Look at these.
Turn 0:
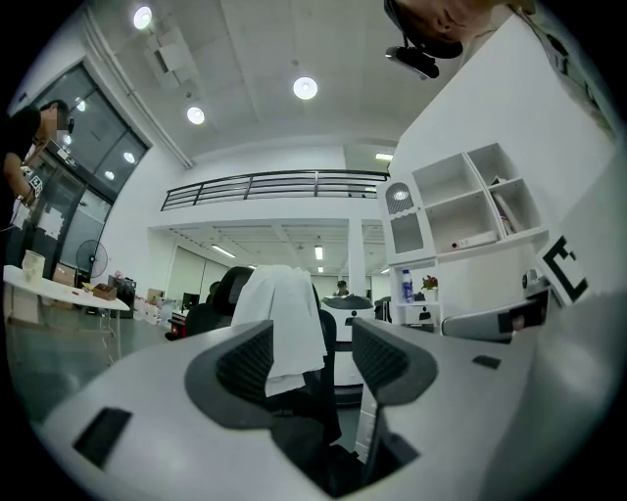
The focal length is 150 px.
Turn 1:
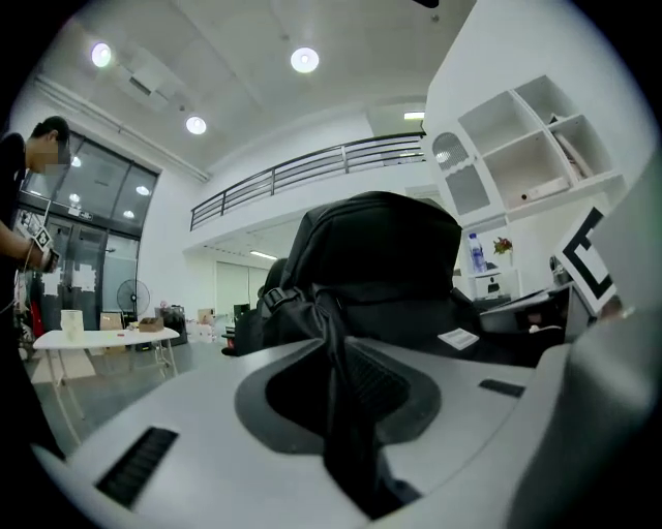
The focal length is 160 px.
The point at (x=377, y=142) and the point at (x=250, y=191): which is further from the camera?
point at (x=250, y=191)
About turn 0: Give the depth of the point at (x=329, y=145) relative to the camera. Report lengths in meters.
3.59
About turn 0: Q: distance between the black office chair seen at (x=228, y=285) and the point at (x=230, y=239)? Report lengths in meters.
4.34
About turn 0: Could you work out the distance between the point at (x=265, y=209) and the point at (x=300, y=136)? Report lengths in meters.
2.49
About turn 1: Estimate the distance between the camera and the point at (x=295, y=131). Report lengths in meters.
3.20
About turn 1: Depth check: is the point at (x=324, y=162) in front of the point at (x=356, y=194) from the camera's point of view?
Nope.
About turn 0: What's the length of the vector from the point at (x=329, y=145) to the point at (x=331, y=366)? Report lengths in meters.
4.60
